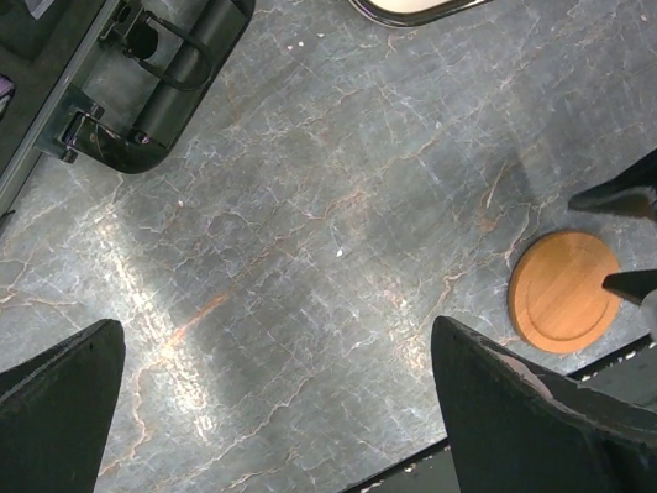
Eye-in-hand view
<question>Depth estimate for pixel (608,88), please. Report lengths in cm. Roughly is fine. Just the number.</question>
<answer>39</answer>
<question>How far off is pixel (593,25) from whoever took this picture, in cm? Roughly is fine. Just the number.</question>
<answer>38</answer>
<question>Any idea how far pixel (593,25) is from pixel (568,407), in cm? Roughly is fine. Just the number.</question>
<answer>37</answer>
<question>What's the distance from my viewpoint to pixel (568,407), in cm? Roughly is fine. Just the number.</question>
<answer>9</answer>
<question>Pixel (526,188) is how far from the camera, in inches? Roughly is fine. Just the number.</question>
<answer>15</answer>
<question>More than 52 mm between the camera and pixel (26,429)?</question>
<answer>Yes</answer>
